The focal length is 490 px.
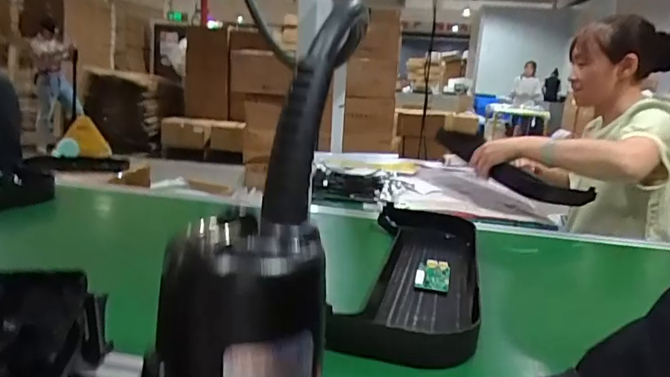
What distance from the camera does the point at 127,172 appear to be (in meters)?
2.426

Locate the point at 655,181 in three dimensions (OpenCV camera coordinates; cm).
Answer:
(70.3, -1.6, 107.2)

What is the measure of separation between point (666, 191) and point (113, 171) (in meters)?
2.251

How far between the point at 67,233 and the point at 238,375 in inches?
41.49

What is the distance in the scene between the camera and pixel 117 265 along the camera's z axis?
103.3 cm

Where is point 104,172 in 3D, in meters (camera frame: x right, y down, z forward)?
(-1.125, -0.076, 2.388)

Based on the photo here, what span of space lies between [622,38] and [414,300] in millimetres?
963

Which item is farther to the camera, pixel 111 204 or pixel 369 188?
pixel 369 188

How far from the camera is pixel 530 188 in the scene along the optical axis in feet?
3.613

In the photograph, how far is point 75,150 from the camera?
259.5 cm

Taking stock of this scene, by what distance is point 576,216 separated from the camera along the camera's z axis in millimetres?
1169

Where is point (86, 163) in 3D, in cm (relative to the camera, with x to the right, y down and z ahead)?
(-123.9, -12.3, 243.7)

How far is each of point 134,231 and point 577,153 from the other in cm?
93.4

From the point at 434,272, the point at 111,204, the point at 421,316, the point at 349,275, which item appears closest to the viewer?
the point at 421,316

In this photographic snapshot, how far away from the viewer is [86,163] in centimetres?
243.7

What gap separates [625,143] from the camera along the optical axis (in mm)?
1019

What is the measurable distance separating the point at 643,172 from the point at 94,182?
222.5 cm

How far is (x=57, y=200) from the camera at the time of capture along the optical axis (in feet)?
3.382

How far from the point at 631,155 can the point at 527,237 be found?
276mm

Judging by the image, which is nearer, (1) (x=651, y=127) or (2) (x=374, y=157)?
(1) (x=651, y=127)

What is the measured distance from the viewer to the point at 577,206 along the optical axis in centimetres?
113.5

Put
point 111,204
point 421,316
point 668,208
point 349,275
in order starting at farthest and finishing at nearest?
1. point 668,208
2. point 111,204
3. point 349,275
4. point 421,316

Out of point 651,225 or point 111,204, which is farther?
point 651,225
